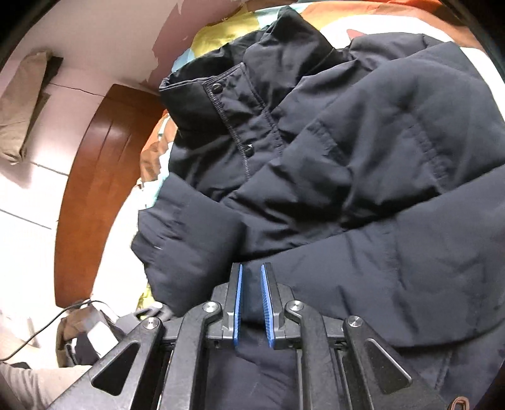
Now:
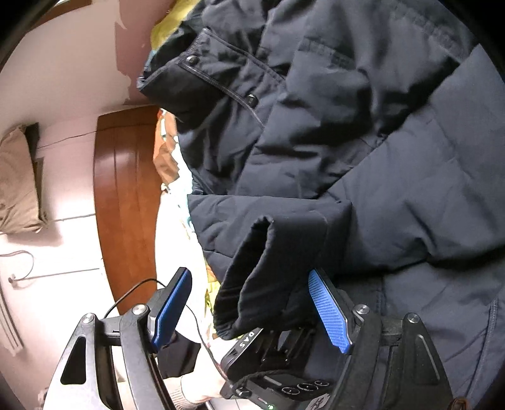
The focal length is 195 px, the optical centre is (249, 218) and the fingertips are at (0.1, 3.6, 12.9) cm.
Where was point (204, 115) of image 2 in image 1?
[203, 142]
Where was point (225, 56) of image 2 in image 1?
[245, 99]
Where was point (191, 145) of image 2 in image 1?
[180, 162]
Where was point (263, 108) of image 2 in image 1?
[255, 161]
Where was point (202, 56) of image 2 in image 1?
[226, 88]
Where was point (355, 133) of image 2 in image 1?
[322, 217]
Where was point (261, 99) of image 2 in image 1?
[256, 153]
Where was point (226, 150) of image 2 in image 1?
[208, 182]
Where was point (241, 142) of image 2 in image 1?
[224, 181]
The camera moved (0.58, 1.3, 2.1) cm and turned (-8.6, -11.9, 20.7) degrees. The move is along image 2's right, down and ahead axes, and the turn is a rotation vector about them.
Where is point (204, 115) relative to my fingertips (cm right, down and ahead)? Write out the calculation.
In image 1: (203, 142)
Lens distortion: too large to triangulate
Depth by eye ≈ 22.8 cm
Right of the camera ≈ -6.0 cm
Down from the camera ≈ -13.7 cm
From the fingertips = (right, down, depth) - fingertips = (-6.0, -13.7, 22.8) - (0.1, 3.6, 12.9) = (-6.1, -17.3, 9.9) cm
Between the fingers? no
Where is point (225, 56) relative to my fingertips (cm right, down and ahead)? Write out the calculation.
In image 1: (245, 99)
Lens distortion: too large to triangulate
Depth by eye ≈ 15.4 cm
Right of the camera ≈ -2.5 cm
Down from the camera ≈ -17.5 cm
From the fingertips = (right, down, depth) - fingertips = (-2.5, -17.5, 15.4) - (0.1, 3.6, 12.9) = (-2.6, -21.1, 2.5) cm
Between the fingers? no
